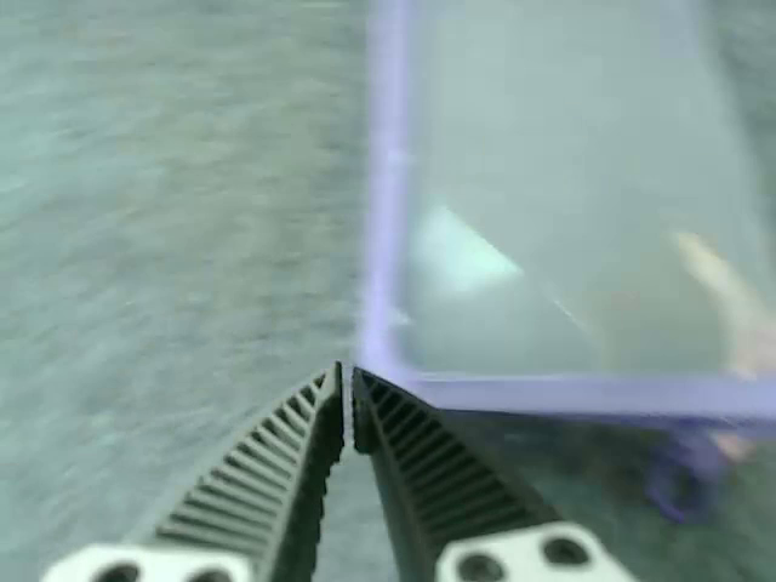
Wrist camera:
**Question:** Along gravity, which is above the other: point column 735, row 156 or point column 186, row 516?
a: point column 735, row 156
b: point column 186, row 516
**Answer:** b

